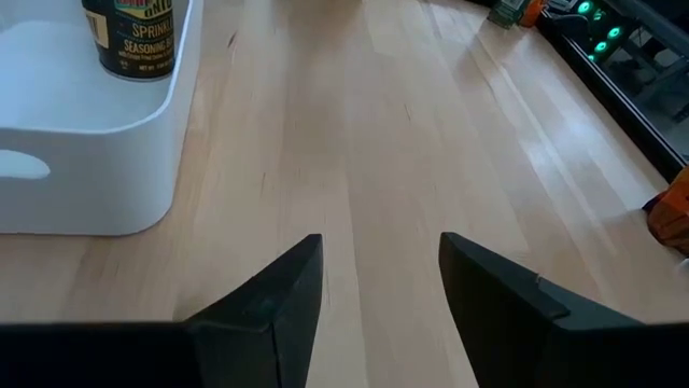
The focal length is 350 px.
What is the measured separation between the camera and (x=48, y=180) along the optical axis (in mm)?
141

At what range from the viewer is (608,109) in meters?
0.46

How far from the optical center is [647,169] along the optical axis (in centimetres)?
39.4

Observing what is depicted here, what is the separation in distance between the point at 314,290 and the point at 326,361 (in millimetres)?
100

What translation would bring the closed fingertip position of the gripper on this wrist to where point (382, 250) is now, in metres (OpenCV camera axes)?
(0.015, 0.018, 0.113)

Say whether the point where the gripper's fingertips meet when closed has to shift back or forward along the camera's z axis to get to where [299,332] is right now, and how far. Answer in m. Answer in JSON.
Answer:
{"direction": "back", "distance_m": 0.033}

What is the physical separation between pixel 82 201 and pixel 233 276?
0.08 meters

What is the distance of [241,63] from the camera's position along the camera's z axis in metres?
0.30

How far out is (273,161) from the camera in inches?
9.54

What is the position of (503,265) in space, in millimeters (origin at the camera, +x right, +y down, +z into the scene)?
(37, 17, 81)

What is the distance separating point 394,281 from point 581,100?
0.42 metres

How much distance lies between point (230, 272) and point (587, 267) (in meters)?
0.26

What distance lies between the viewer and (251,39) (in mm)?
327

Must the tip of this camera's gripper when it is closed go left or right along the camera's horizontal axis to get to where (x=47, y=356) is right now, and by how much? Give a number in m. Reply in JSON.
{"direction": "left", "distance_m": 0.042}

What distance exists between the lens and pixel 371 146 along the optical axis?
11.10 inches

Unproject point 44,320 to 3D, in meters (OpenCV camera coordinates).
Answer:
(-0.128, 0.055, 0.149)

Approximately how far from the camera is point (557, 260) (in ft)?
0.86

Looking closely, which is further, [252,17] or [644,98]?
[644,98]

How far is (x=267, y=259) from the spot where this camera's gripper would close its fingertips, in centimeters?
10.3

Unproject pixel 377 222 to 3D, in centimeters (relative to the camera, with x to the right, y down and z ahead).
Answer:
(2.3, 2.0, 23.5)

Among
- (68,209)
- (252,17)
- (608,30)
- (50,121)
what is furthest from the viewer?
(608,30)

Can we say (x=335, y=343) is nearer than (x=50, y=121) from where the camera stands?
Yes

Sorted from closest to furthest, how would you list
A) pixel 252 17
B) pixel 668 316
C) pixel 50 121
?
pixel 50 121, pixel 668 316, pixel 252 17

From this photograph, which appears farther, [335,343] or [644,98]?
[644,98]

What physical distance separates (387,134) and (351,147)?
4.1 cm

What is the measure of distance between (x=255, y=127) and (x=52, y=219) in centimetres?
13.4

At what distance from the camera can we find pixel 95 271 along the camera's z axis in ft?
0.55
